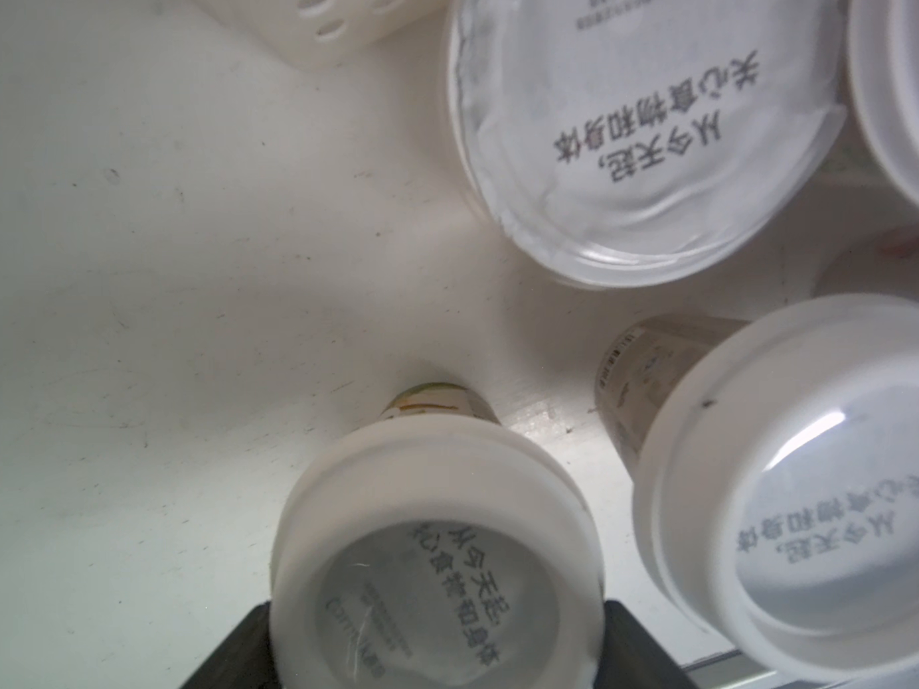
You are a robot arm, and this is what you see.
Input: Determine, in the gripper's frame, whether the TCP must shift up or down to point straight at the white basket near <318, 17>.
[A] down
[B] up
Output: [B] up
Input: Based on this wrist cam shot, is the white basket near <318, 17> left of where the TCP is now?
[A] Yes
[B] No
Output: [A] Yes
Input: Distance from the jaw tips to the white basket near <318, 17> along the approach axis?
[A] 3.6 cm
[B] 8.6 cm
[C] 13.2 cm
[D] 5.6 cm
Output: [D] 5.6 cm
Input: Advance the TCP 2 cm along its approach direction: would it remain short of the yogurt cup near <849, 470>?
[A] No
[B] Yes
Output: [A] No
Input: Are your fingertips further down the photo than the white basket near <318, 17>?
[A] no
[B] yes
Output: [B] yes
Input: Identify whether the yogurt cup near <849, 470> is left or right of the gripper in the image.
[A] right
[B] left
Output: [A] right
